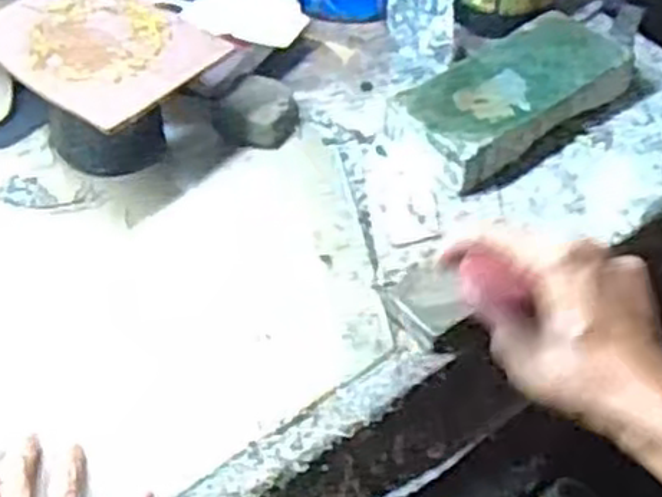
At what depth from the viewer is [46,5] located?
0.75 m

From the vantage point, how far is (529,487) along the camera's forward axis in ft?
3.72

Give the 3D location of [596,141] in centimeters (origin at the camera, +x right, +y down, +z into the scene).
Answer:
(20.4, -8.3, 78.0)

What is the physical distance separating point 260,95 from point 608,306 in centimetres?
36.1

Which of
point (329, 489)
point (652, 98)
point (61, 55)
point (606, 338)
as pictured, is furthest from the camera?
point (652, 98)

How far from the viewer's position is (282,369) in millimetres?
634

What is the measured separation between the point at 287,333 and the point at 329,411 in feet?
0.22

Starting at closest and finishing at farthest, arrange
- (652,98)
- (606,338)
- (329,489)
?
1. (606,338)
2. (329,489)
3. (652,98)

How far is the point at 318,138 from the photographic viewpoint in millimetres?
789

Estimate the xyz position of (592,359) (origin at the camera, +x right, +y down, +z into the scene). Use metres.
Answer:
(0.127, 0.054, 0.492)

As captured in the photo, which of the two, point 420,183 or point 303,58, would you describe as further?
point 303,58

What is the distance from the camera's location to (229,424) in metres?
0.61

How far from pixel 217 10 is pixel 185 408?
1.276 feet

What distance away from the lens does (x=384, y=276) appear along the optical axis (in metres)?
0.69

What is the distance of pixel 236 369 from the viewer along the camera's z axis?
0.64 metres

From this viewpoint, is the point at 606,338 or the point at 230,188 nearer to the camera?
the point at 606,338

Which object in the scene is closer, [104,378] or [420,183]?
[104,378]

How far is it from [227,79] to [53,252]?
0.21 metres

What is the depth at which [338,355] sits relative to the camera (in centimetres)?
63.7

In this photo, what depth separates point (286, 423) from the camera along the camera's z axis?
0.60 meters

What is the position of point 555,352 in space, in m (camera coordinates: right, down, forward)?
(0.112, 0.053, 0.505)

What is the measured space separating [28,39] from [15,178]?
11.2cm

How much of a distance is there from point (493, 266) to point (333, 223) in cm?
19.9
